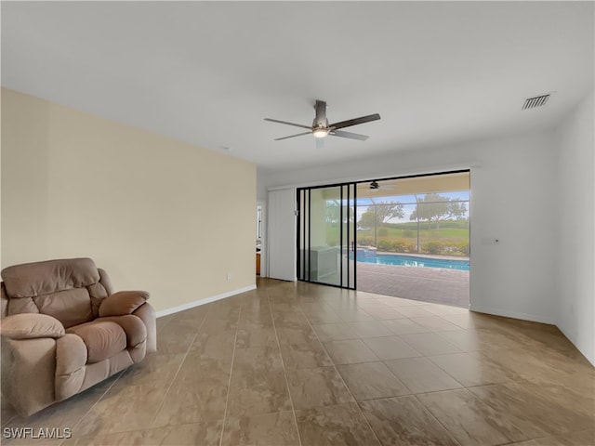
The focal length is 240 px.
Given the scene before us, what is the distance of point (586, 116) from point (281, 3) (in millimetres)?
3230

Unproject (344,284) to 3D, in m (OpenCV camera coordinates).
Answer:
(1.02, 1.34, 5.29)

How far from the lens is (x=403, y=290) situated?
5133mm

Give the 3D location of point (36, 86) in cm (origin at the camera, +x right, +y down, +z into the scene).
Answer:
(-250, -131, 234)

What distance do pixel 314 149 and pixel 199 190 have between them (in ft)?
6.86

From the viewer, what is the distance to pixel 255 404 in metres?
1.80

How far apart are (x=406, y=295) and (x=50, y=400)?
4.95 m

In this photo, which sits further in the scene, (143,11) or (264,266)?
(264,266)

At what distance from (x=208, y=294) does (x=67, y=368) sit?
2560mm

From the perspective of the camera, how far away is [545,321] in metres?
3.33

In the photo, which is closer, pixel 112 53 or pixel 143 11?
pixel 143 11

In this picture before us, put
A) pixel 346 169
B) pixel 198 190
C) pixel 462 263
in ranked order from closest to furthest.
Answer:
pixel 198 190 < pixel 346 169 < pixel 462 263

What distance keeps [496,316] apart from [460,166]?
233cm

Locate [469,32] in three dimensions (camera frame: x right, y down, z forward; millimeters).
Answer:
(1183, -1311, 1678)

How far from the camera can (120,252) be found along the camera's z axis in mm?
3133

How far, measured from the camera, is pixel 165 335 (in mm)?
2932

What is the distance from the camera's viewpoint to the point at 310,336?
2918 millimetres

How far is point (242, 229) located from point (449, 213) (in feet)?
29.1

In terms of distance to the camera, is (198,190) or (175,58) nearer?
(175,58)

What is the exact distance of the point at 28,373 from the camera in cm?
158

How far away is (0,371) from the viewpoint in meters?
1.67

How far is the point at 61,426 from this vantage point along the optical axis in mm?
1601

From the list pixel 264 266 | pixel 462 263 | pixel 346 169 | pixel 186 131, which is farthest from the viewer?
pixel 462 263
